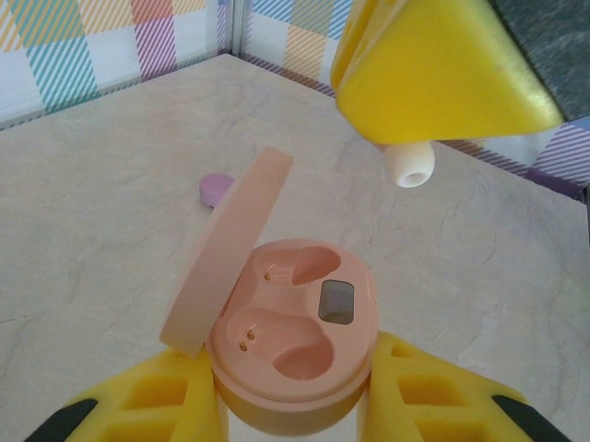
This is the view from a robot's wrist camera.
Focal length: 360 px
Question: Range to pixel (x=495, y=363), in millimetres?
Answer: Approx. 328 mm.

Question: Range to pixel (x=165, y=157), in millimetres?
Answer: Approx. 468 mm.

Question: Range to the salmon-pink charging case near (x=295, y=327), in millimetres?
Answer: Approx. 85 mm.

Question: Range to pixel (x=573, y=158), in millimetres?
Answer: Approx. 600 mm.

